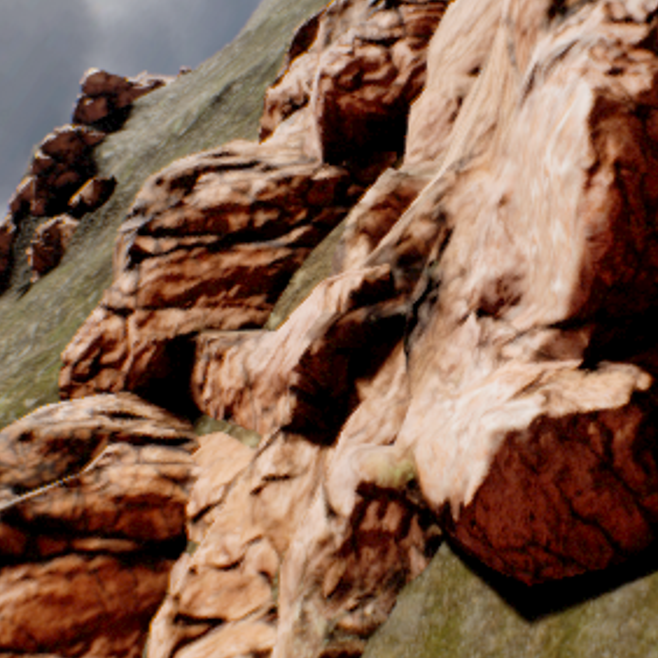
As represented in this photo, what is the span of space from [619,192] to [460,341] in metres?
6.89

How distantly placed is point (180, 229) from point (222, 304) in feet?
15.9

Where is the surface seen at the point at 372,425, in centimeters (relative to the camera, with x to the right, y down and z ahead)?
(129, 261, 2043)

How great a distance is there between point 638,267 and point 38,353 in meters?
55.5

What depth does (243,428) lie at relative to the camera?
2923 cm

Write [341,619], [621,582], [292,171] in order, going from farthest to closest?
[292,171], [341,619], [621,582]

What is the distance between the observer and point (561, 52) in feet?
51.5

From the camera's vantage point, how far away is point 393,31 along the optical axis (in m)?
37.0

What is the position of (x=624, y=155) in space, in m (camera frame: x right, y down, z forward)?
(5.28, -3.11, 12.57)

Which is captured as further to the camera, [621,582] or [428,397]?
[428,397]

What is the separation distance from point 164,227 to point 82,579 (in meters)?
17.6

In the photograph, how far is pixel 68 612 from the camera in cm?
2468

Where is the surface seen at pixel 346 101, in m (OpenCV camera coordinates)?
(1.03, -10.90, 35.72)

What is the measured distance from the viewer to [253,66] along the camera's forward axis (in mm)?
74108

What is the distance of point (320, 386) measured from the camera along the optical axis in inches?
899

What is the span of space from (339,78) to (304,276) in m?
10.3

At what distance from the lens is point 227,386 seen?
30914 millimetres

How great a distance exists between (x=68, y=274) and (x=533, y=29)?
62.5 meters

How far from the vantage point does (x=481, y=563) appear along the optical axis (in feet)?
50.9

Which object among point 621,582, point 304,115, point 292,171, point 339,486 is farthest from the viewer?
point 304,115

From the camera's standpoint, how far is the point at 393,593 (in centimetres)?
1709

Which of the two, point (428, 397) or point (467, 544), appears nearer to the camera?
point (467, 544)

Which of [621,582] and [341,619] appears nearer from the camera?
[621,582]
